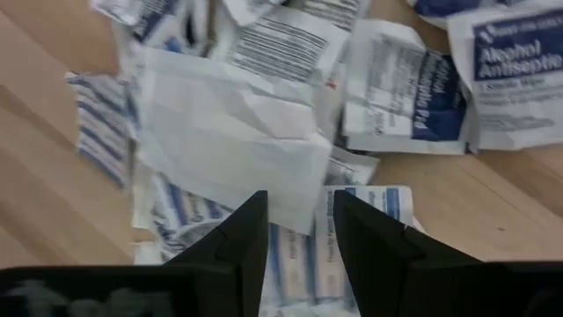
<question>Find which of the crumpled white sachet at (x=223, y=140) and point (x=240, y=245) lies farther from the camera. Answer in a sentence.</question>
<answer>Of the two, the crumpled white sachet at (x=223, y=140) and point (x=240, y=245), the farther is the crumpled white sachet at (x=223, y=140).</answer>
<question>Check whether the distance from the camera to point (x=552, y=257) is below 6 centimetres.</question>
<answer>No</answer>
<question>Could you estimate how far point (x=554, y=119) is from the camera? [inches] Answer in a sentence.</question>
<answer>Relative to the camera, point (x=554, y=119) sits at a depth of 3.6 inches.</answer>
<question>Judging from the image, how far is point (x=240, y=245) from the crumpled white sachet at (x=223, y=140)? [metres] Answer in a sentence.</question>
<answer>Between point (x=240, y=245) and the crumpled white sachet at (x=223, y=140), the distance is 0.067 metres.</answer>
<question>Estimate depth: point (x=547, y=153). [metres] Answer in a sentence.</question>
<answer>The distance from the camera to point (x=547, y=153) is 0.099 metres.</answer>
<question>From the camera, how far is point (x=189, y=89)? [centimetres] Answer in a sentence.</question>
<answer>In this image, the depth of point (x=189, y=89) is roughly 12.5 centimetres.</answer>
